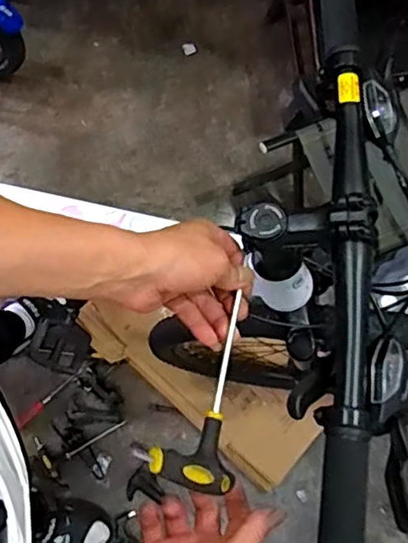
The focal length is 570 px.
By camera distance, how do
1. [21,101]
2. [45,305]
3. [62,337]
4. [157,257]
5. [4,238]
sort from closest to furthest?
[4,238], [157,257], [62,337], [45,305], [21,101]

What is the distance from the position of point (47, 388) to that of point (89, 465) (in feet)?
0.65

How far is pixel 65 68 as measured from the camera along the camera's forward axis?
143.6 cm

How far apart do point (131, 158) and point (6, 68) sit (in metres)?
0.37

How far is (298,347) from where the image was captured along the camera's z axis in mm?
681

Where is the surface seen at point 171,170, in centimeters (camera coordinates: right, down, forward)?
(-8.9, -25.6, 143.6)

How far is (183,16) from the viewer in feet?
4.93

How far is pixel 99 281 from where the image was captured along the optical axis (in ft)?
1.36

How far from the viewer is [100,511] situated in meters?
1.27

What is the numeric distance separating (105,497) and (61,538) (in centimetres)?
12.6

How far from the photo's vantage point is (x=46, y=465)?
129.4 cm

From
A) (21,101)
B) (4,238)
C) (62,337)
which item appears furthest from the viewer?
(21,101)

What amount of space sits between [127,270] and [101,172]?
103.3 centimetres

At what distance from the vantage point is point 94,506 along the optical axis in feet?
4.18

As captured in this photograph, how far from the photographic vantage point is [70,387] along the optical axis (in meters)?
1.33

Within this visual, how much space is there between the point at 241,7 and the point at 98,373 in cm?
102.0

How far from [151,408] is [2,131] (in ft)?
2.56

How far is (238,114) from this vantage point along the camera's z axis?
146.5cm

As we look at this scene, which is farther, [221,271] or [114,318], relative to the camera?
[114,318]

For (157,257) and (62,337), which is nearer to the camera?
(157,257)

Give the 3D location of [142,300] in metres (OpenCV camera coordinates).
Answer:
(-0.050, 0.022, 0.449)

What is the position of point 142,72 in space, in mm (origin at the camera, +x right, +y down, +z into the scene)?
(-166, -519, 1465)
